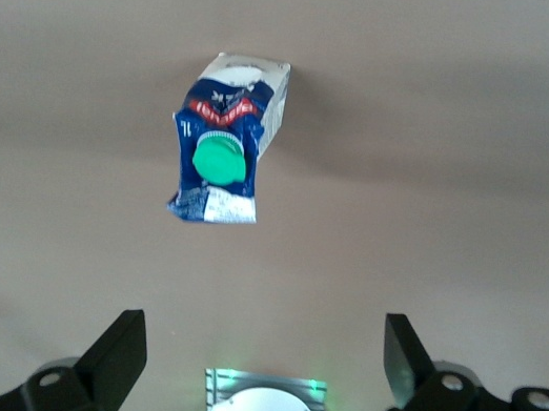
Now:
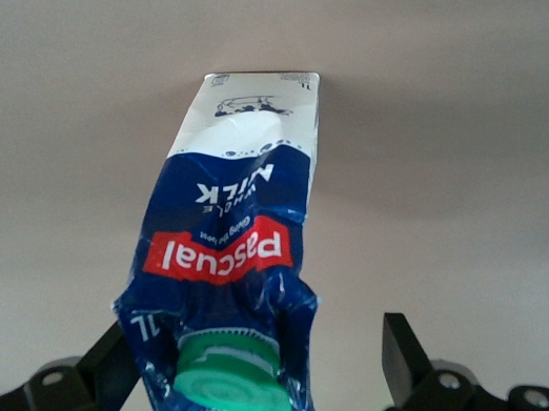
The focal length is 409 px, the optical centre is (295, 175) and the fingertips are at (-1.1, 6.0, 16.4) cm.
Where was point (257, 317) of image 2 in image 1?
[236, 135]
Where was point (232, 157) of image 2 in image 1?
[232, 85]
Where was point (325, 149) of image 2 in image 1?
[288, 117]
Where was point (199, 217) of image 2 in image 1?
[213, 102]
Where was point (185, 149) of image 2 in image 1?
[207, 76]
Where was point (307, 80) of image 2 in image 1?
[282, 64]
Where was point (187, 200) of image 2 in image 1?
[208, 95]
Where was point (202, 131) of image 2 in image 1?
[217, 71]
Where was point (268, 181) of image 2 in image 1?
[251, 92]
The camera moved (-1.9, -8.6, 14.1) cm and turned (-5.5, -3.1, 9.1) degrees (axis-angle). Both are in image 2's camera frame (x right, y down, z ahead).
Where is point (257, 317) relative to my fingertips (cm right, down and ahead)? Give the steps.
In image 1: (236, 135)
Lens distortion: small
Corrected for the turn = (236, 135) rotated by (5.5, 3.1, -9.1) degrees = (249, 104)
Disparity in y = 104 - 317 = -213 px
Pixels from centre = 104 - 175 = -71 px
Depth = (focal length * move down - pixels from centre * move ahead) / disparity = (409 * (-8.6) - (-71) * 14.1) / (-213) = (-3517.4 - (-1001.1)) / (-213) = -2516.3 / (-213) = 11.8 cm
Right of the camera = (x - centre x) * depth / focal length = (257 - 295) * 11.8 / 409 = -1.1 cm
Down from the camera = (y - centre y) * depth / focal length = (317 - 175) * 11.8 / 409 = 4.1 cm
Offset = (right, down, depth) - fingertips = (-1.1, 4.1, 11.8) - (-1.1, 6.0, 16.4) = (0.0, -1.9, -4.6) cm
Between the fingers? no
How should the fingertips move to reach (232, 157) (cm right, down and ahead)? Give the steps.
In image 1: (232, 85)
Lens distortion: small
Corrected for the turn = (232, 85) rotated by (5.5, 3.1, -9.1) degrees = (236, 54)
Disparity in y = 54 - 157 = -103 px
Pixels from centre = 54 - 175 = -121 px
Depth = (focal length * move down - pixels from centre * move ahead) / disparity = (409 * (-8.6) - (-121) * 14.1) / (-103) = (-3517.4 - (-1706.1)) / (-103) = -1811.3 / (-103) = 17.6 cm
Right of the camera = (x - centre x) * depth / focal length = (232 - 295) * 17.6 / 409 = -2.7 cm
Down from the camera = (y - centre y) * depth / focal length = (157 - 175) * 17.6 / 409 = -0.8 cm
Offset = (right, down, depth) - fingertips = (-2.7, -0.8, 17.6) - (-1.1, 6.0, 16.4) = (-1.6, -6.8, 1.2) cm
Between the fingers? no
